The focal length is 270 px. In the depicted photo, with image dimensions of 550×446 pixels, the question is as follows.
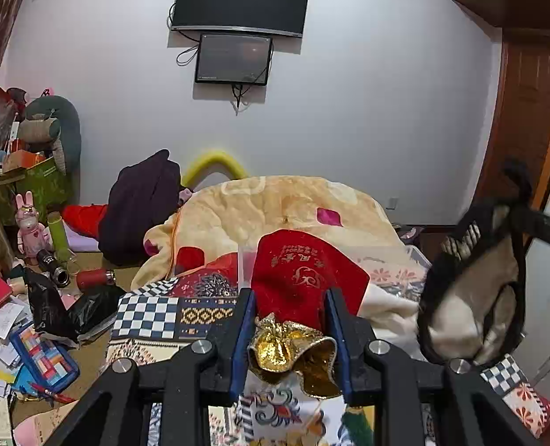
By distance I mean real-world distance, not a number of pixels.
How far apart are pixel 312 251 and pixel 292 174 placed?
157.7 cm

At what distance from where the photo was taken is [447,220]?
212.3 centimetres

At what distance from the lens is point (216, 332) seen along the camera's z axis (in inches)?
3.61

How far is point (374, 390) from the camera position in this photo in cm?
6.1

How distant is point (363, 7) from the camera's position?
1222 mm

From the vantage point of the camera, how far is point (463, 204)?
2.043m

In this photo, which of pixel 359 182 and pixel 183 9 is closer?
pixel 183 9

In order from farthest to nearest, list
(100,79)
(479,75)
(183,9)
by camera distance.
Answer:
(479,75)
(100,79)
(183,9)

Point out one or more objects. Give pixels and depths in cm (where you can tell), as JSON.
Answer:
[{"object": "patterned bed cover", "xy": [151, 321], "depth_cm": 29.9}, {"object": "wooden door", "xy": [526, 119]}, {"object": "beige blanket", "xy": [275, 207], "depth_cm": 84.8}, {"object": "dark garment", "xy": [138, 203], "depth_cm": 77.7}, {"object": "red pouch", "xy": [303, 274], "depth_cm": 13.0}]

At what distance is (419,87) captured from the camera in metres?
1.518

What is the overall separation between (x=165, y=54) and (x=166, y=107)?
32.2 centimetres

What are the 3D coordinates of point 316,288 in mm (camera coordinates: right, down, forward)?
(19, 31, 124)

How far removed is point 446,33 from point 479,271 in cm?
216.1

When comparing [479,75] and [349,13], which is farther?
[479,75]

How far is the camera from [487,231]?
0.146m

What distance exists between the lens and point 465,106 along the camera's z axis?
1624 millimetres

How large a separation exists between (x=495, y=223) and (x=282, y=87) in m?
1.505

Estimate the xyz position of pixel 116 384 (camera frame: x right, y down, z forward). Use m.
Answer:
(-0.046, 0.045, 0.057)
